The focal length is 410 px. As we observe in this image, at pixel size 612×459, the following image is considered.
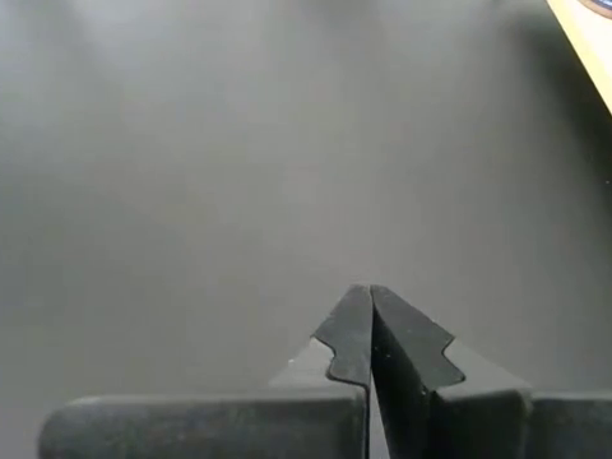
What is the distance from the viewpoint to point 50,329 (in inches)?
8.30

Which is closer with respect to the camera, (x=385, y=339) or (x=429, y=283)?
(x=385, y=339)

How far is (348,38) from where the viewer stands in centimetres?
32.5

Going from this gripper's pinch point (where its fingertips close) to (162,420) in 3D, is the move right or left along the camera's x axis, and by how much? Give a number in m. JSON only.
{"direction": "left", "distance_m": 0.029}

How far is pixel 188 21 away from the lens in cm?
34.3

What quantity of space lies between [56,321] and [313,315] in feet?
0.420

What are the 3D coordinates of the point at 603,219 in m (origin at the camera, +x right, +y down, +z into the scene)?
(0.174, -0.006, 0.229)

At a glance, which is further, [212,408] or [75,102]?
[75,102]

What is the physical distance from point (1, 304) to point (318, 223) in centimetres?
16.8

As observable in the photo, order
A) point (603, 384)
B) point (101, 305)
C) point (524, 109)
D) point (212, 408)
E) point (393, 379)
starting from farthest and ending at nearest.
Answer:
point (524, 109) > point (101, 305) > point (603, 384) > point (393, 379) > point (212, 408)

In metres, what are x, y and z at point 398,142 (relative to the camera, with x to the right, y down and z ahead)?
(0.061, -0.057, 0.266)

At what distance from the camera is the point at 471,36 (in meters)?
0.322

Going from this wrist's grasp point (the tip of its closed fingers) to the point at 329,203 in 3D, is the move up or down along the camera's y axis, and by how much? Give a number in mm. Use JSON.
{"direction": "up", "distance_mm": 35}

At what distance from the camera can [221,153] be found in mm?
266

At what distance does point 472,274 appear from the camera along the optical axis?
21.5 centimetres

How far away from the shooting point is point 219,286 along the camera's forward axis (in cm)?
21.9

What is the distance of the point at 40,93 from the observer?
0.303m

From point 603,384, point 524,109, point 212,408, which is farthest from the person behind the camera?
point 524,109

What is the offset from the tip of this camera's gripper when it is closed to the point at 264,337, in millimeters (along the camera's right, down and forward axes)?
(-38, 33, 95)

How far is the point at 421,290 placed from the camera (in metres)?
0.212

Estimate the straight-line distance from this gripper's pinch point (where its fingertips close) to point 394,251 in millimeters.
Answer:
121

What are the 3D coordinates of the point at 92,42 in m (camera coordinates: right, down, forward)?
(-0.166, -0.146, 0.332)

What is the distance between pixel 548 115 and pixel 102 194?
0.295 m

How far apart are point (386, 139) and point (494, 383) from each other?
0.227 m

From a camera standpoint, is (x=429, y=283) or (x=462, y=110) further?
(x=462, y=110)

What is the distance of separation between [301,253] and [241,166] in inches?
2.85

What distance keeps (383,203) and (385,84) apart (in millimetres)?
104
